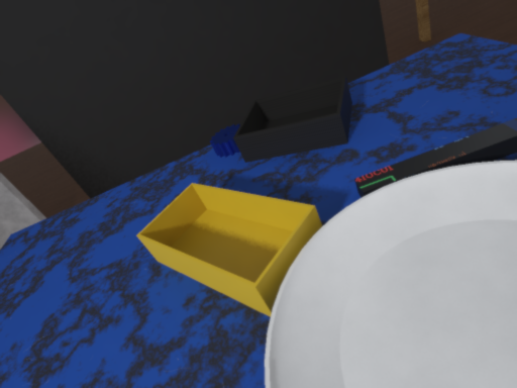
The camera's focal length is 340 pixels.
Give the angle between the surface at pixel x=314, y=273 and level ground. 28°
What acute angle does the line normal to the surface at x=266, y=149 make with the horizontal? 0°
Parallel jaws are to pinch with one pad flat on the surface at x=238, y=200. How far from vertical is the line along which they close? 90°
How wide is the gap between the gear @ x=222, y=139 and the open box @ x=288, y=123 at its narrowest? 0.9cm
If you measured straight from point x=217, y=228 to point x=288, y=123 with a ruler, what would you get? 19.4cm
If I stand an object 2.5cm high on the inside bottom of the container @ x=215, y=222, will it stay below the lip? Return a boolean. True
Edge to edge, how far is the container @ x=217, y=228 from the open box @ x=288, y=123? 8.5cm
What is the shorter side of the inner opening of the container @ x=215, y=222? 7.3cm
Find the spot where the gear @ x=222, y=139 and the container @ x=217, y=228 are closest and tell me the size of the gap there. 10.6cm
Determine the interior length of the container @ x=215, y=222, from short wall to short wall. 14.8cm
